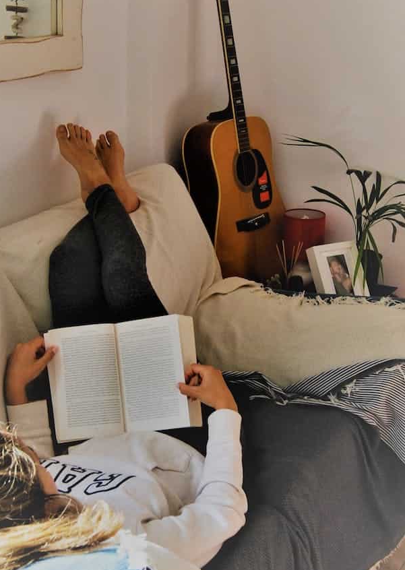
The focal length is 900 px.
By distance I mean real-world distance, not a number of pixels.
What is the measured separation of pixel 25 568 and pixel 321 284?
4.87ft

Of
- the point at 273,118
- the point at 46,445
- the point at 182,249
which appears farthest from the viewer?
the point at 273,118

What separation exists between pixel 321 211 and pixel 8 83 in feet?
3.50

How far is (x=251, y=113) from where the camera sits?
108 inches

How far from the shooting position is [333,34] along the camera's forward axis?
8.40 feet

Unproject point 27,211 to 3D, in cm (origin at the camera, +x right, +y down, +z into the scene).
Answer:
(-42, -17, 212)

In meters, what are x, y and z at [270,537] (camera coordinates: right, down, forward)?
(0.11, 0.42, 1.52)

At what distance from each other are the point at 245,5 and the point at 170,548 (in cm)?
181

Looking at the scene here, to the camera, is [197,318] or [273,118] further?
[273,118]

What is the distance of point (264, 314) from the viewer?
2.14 meters

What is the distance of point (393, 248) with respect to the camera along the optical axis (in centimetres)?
262

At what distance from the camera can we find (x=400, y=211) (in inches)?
94.2

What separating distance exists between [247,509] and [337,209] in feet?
4.30

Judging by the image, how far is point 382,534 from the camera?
6.20ft

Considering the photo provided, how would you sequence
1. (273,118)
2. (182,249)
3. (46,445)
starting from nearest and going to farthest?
1. (46,445)
2. (182,249)
3. (273,118)

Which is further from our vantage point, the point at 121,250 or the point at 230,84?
the point at 230,84

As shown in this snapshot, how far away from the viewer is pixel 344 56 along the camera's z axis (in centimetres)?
256

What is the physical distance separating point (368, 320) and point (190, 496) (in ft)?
2.42

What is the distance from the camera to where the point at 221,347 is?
2.12m

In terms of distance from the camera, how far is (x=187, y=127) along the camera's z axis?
2662 millimetres

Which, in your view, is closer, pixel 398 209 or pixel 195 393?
pixel 195 393

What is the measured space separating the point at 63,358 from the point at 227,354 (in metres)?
0.55

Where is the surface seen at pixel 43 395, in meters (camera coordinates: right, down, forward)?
(-0.29, 0.20, 1.66)
